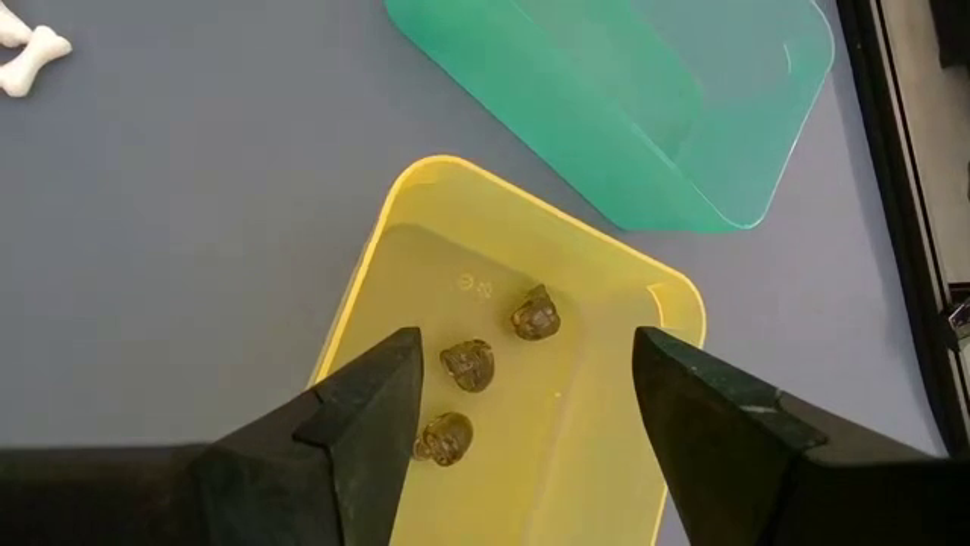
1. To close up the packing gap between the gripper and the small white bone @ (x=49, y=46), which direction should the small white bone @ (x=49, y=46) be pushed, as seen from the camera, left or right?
Right
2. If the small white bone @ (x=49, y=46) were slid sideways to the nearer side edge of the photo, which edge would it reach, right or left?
Left
